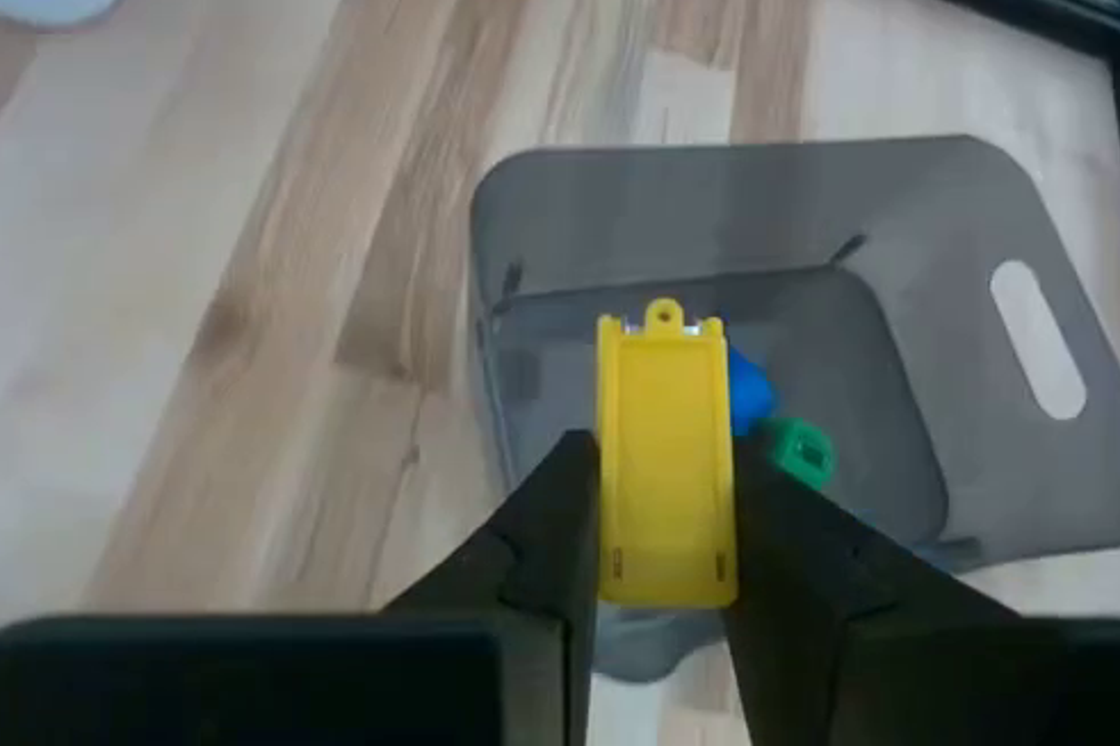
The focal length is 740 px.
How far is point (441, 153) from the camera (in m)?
0.292
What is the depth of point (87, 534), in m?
0.215
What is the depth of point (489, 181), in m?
0.200
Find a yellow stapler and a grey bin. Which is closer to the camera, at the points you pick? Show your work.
Yellow stapler: at (667, 466), depth: about 9.2 cm
Grey bin: at (1041, 461), depth: about 24.5 cm
Compare the depths: 9.2 < 24.5
Closer: yellow stapler
